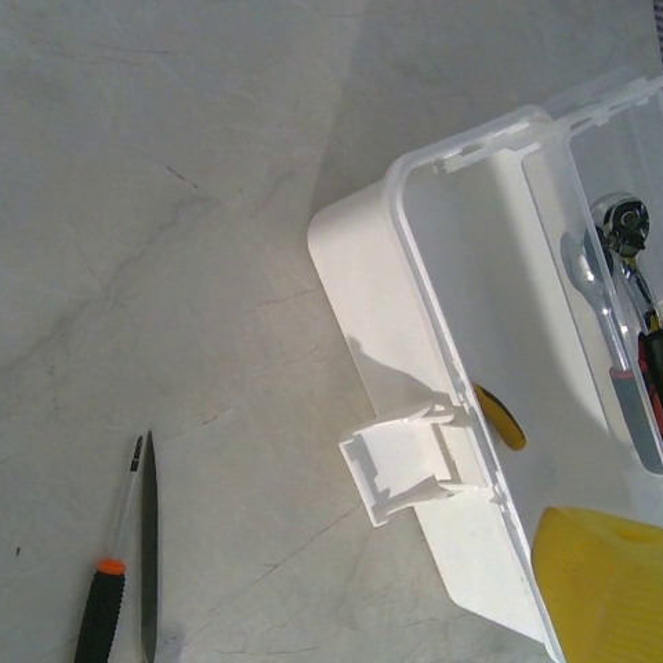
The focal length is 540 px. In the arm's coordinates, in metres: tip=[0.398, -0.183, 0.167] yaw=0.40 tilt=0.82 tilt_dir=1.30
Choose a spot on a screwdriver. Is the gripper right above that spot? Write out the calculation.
Screwdriver: at (108, 580)
Going straight down, the gripper lands at: (55, 473)
Offset right in the picture ≈ 0.020 m
Offset up in the picture ≈ -0.042 m
Picture right, in the arm's axes = (cos(yaw), sin(yaw)) = (cos(0.40), sin(0.40)) = (0.921, 0.389)
Picture up, in the arm's axes = (-sin(yaw), cos(yaw)) = (-0.389, 0.921)
Move = offset right * picture right + offset up * picture up = 0.020 * (0.921, 0.389) + (-0.042) * (-0.389, 0.921) = (0.035, -0.031) m
New position = tip + move = (0.398, -0.183) + (0.035, -0.031) = (0.433, -0.214) m
Length of the move = sqrt(0.035^2 + (-0.031)^2) = 0.047 m
Lined up (within 0.02 m)? 0.047 >= 0.02, so no
